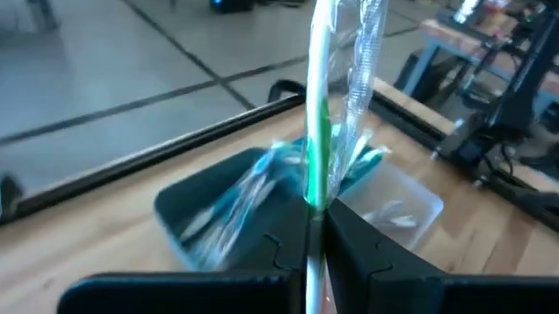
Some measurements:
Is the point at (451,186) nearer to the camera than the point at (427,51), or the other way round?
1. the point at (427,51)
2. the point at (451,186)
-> 2
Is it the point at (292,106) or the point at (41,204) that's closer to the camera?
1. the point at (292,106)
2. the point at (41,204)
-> 2
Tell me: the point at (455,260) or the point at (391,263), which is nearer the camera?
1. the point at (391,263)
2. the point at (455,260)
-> 1
